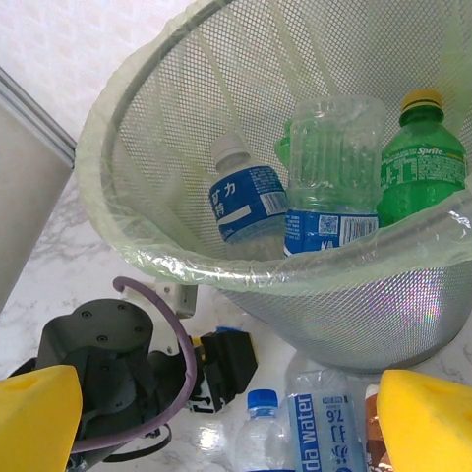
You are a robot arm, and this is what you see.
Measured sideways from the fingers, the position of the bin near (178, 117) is 1.7 inches to the left.
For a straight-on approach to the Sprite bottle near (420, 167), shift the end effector 5.1 inches to the right and 0.2 inches up.
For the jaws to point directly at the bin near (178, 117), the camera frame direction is up.
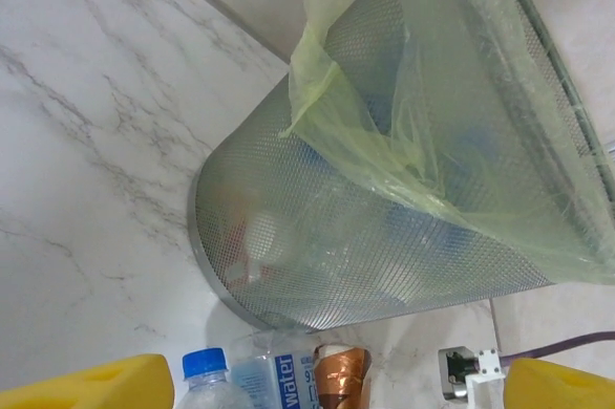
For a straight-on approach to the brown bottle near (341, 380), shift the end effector 0.1 inches to the right and 7.9 inches down.
